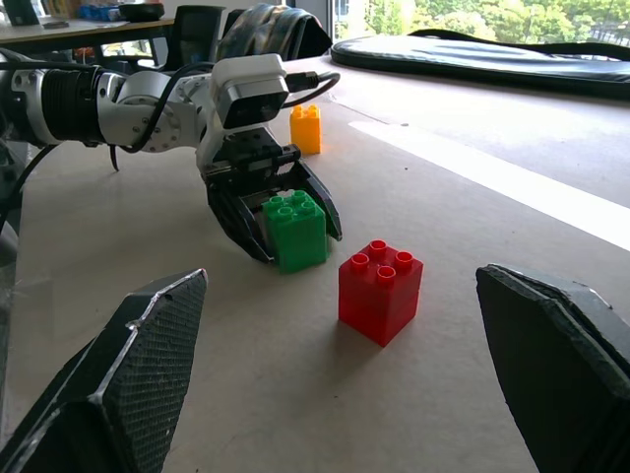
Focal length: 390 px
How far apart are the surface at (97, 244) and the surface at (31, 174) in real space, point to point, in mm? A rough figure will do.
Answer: 185
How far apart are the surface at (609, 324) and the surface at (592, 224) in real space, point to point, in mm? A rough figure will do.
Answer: 268
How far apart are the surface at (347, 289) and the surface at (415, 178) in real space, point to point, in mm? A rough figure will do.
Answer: 189
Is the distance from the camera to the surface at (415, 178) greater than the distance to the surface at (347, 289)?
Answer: Yes
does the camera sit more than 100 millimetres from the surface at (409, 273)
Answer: Yes
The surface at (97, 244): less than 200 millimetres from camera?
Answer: No
